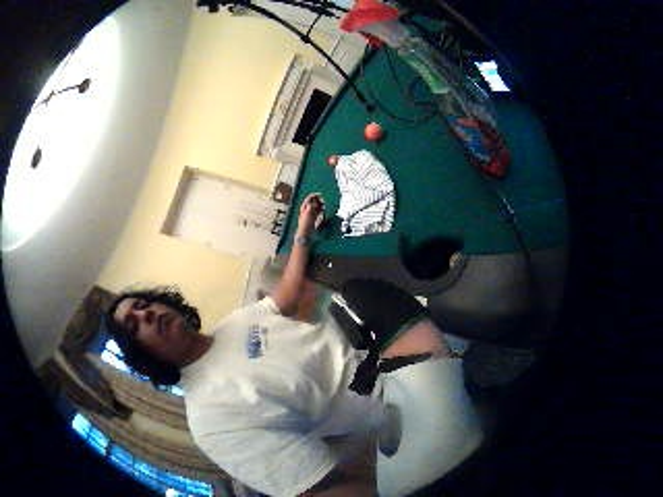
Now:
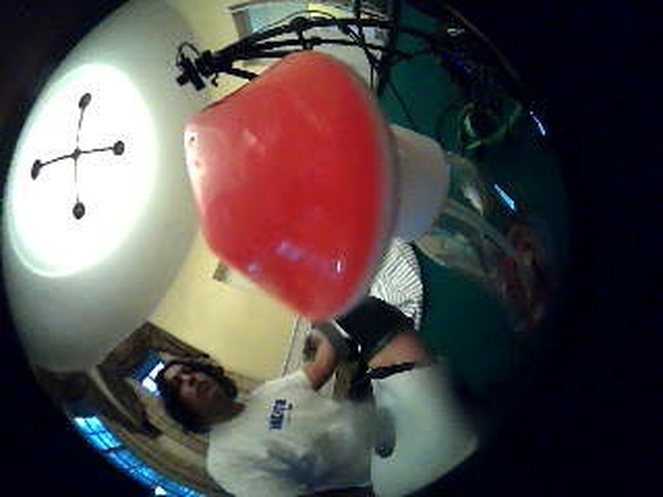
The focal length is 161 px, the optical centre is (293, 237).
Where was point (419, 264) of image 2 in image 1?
[390, 173]
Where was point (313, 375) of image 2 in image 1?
[282, 302]
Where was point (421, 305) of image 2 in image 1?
[395, 199]
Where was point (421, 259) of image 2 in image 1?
[392, 169]
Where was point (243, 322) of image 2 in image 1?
[193, 273]
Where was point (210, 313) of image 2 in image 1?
[158, 266]
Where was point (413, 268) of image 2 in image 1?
[386, 173]
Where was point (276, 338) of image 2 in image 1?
[227, 290]
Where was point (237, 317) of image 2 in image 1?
[186, 269]
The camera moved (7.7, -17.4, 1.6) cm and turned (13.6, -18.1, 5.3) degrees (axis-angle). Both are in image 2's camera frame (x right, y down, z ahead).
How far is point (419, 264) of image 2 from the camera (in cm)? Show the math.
Match in image 1: (390, 173)
Lens distortion: too large to triangulate
Estimated depth ≈ 28.3 cm
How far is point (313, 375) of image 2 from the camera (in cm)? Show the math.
Match in image 1: (282, 302)
Lens distortion: too large to triangulate
Estimated depth ≈ 49.8 cm
